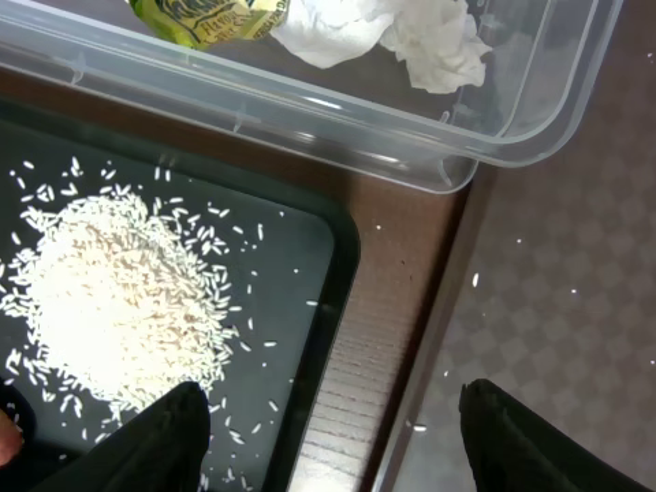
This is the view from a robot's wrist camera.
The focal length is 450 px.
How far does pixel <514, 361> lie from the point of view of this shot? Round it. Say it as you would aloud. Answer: Nine inches
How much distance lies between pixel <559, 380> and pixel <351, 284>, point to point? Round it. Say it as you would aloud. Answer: Five inches
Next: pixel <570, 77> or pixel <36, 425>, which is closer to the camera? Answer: Pixel <570, 77>
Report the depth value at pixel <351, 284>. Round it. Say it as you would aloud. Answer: Nine inches
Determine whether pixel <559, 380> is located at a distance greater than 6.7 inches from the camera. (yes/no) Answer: Yes
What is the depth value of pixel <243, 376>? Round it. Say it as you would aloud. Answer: Nine inches
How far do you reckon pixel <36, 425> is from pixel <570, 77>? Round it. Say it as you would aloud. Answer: Eleven inches
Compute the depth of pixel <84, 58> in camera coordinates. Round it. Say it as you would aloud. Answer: Nine inches
